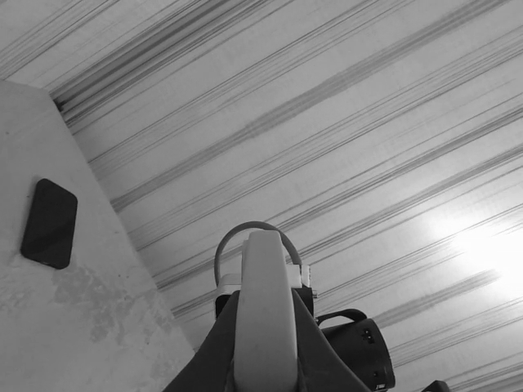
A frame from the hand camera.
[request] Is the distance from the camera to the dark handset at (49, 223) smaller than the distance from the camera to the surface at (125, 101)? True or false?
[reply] true
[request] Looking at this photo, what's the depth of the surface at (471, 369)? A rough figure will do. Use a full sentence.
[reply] Measured from the camera, the surface at (471, 369) is 73 cm away.
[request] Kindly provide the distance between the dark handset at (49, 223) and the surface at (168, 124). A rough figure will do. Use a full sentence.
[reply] In the real scene, the dark handset at (49, 223) and the surface at (168, 124) are separated by 32 cm, point to point.
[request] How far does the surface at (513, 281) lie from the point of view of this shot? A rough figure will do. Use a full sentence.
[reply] The estimated depth of the surface at (513, 281) from the camera is 69 cm.
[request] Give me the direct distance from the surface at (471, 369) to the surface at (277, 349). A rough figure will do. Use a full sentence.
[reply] A string stretched from the surface at (471, 369) to the surface at (277, 349) would measure 91 cm.
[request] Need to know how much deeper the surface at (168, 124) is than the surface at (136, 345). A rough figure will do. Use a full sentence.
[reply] The difference in camera distance, the surface at (168, 124) minus the surface at (136, 345), is 15 cm.
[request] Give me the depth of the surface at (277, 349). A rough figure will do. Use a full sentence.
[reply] By my estimate, the surface at (277, 349) is 7 cm from the camera.
